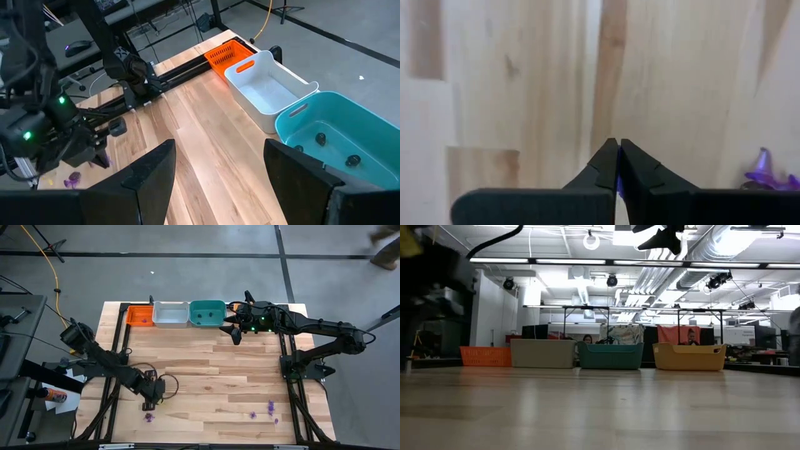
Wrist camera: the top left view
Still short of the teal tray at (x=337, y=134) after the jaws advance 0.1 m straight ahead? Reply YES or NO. YES
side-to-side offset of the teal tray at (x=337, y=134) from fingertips Probably 0.265 m right.
